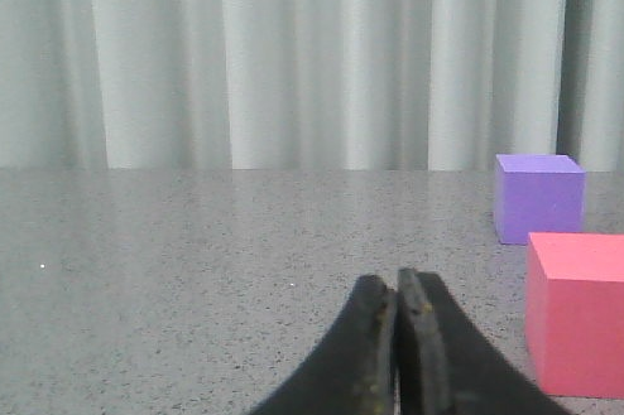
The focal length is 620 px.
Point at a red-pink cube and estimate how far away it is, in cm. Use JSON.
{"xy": [603, 293], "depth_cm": 28.1}
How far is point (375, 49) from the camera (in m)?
0.700
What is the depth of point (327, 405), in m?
0.072
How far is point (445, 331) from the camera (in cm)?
9.3
